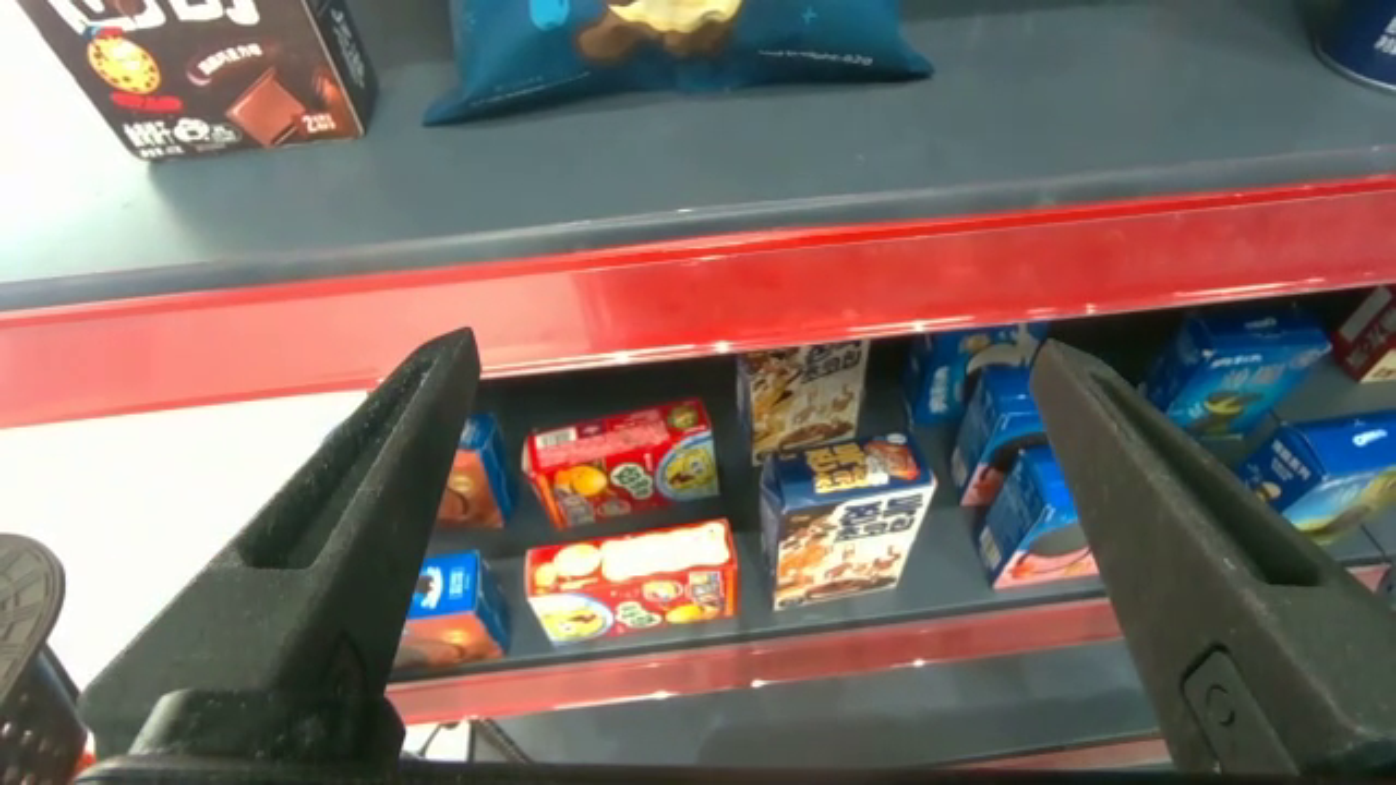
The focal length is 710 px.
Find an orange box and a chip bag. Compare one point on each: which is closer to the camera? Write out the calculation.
Orange box: at (642, 581), depth: about 52.6 cm
Chip bag: at (550, 53), depth: about 25.9 cm
Depths: 25.9 < 52.6
Closer: chip bag
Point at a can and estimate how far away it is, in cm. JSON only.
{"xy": [1360, 40], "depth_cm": 28.4}
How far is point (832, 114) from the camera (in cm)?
28.3
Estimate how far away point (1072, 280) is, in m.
0.259
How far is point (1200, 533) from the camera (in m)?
0.085
